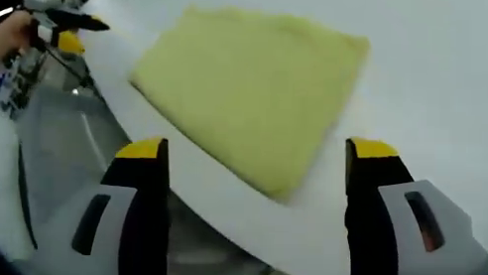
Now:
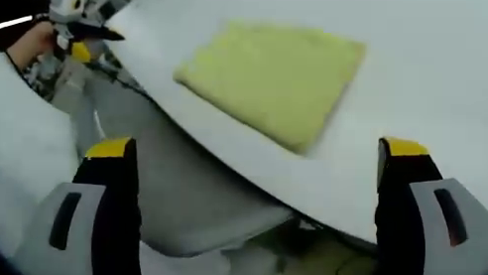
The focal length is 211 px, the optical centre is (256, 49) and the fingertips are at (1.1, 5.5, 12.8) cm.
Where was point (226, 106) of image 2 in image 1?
[184, 125]
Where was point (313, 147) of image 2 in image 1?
[298, 191]
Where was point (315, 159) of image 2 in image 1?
[301, 208]
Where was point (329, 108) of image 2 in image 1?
[321, 137]
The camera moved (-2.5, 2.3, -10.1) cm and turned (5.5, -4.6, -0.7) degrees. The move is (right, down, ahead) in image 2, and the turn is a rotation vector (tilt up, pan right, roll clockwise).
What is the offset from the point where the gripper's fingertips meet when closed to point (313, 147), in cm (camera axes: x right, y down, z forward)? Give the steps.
Same point in image 1: (298, 191)
Lens distortion: too large to triangulate
Depth by eye ~ 25.0 cm
Right of the camera ~ 7.5 cm
Down from the camera ~ 12.9 cm
Offset = (right, down, depth) - fingertips = (7.5, 12.9, 25.0) - (1.1, 5.5, 12.8) = (6.4, 7.4, 12.2) cm
Between the fingers? no
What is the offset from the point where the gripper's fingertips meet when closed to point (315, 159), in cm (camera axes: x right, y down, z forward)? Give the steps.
Same point in image 1: (301, 208)
Lens distortion: too large to triangulate
Depth by eye ~ 23.6 cm
Right of the camera ~ 7.6 cm
Down from the camera ~ 14.1 cm
Offset = (right, down, depth) - fingertips = (7.6, 14.1, 23.6) - (1.1, 5.5, 12.8) = (6.5, 8.6, 10.8) cm
Between the fingers? no
